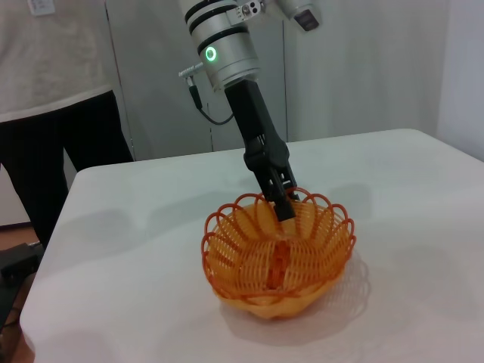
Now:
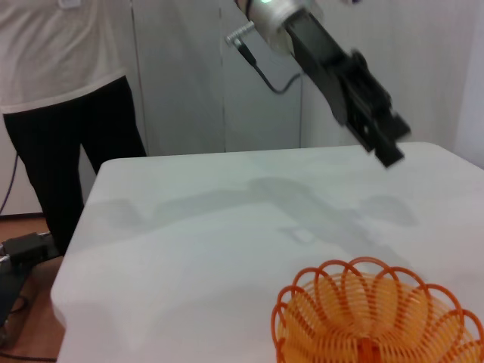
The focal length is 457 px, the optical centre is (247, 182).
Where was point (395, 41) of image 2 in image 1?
[374, 29]
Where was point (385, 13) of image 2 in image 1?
[363, 1]
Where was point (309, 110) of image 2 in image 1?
[295, 103]
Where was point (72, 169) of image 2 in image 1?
[56, 177]
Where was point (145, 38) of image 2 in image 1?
[124, 40]
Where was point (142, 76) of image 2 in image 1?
[123, 77]
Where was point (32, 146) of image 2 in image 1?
[12, 157]
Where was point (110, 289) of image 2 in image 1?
[82, 309]
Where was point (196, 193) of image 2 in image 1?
[174, 199]
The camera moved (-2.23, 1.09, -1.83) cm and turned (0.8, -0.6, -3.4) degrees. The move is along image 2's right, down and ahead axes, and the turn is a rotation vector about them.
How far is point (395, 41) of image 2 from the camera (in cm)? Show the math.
Same point in image 1: (374, 29)
Lens distortion: small
Without the rotation = (374, 29) rotated by (-0.8, 0.6, 3.4) degrees = (387, 44)
Parallax in x = 387 - 395 = -8 px, too small to triangulate
Estimated depth ≈ 105.2 cm
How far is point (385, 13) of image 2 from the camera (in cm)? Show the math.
Same point in image 1: (363, 1)
Lens distortion: small
Without the rotation = (363, 1) rotated by (-0.8, 0.6, 3.4) degrees = (378, 15)
Parallax in x = 378 - 385 = -7 px, too small to triangulate
Estimated depth ≈ 108.8 cm
